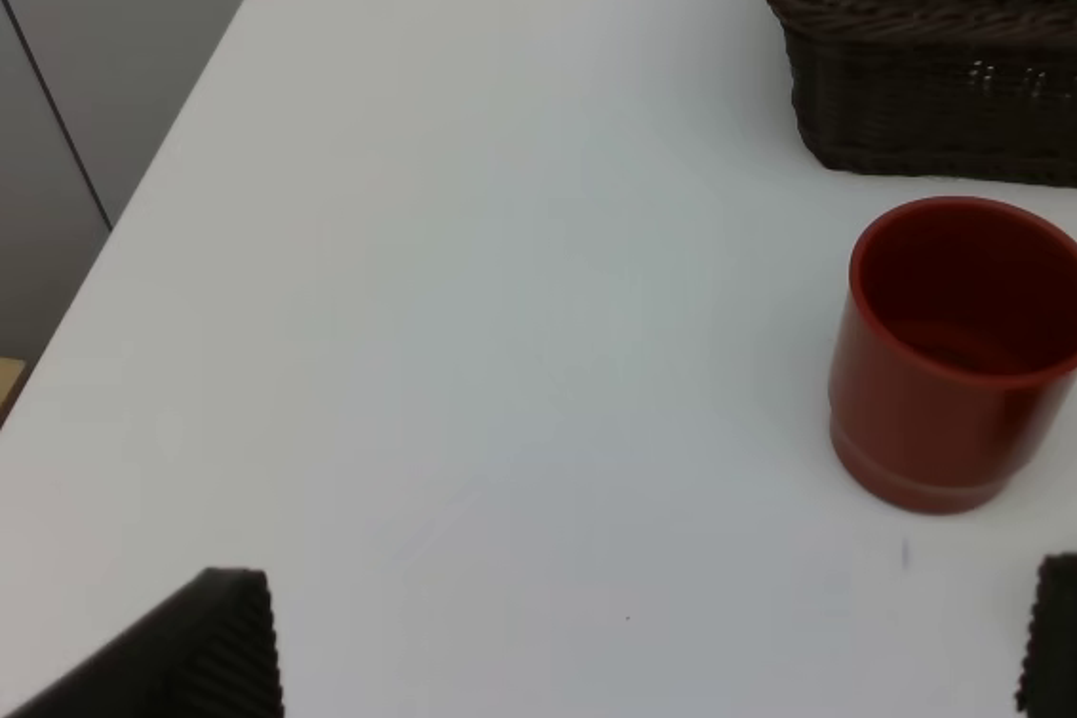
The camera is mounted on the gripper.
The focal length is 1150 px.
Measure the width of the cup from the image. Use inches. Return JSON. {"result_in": 2.9}
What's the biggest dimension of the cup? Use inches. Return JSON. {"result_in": 4.2}
